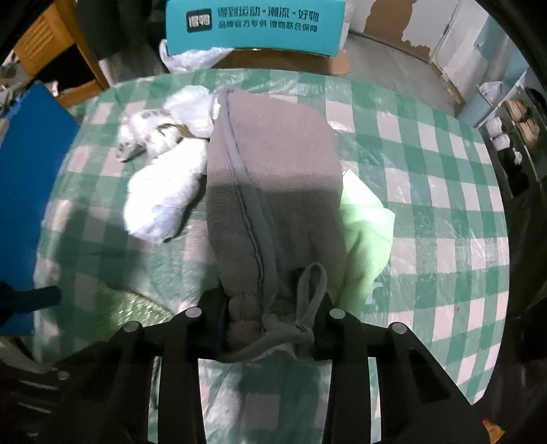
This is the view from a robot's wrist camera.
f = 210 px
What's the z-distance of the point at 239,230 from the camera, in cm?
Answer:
The point at 239,230 sits about 10 cm away.
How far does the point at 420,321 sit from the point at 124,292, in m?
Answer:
approx 0.27 m
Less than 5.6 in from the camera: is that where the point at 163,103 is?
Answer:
no
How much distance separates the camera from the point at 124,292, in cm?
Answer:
15 cm.
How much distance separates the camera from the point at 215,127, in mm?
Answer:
139 mm.
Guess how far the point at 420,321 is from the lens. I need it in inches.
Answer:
Looks like 5 in.
